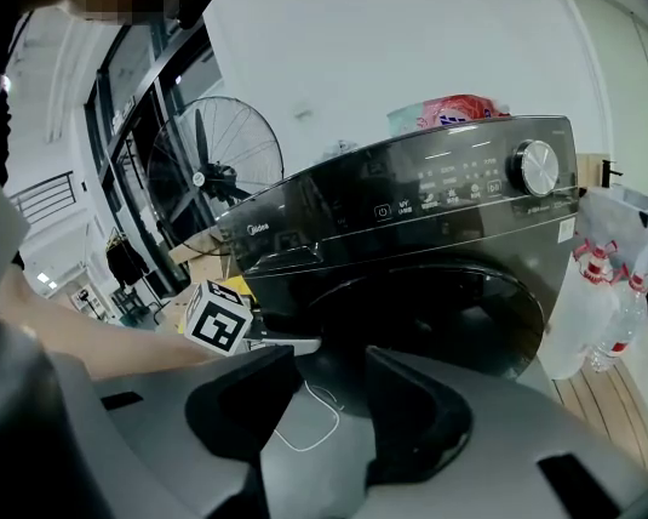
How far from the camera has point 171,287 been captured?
2.564 meters

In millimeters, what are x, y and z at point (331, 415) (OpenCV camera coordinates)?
(27, 661, 640)

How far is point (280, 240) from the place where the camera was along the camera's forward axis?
10.60 inches

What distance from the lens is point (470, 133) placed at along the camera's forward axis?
0.136m

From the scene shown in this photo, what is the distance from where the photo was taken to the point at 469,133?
0.137 metres

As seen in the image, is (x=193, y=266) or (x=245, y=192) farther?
(x=193, y=266)

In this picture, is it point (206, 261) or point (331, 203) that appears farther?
point (206, 261)

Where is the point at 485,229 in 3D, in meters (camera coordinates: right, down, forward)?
(0.190, -0.035, 0.172)

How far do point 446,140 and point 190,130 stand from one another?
2.020 m

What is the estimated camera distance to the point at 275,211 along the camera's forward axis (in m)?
0.248

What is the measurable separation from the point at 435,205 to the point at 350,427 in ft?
2.681

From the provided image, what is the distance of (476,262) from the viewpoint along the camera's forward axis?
192 mm

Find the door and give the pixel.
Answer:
[449, 311]

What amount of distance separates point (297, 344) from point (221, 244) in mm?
1132

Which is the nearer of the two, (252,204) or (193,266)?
(252,204)

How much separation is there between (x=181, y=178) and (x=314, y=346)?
80.10 inches

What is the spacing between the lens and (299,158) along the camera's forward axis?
90.4cm

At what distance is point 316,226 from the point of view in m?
0.236
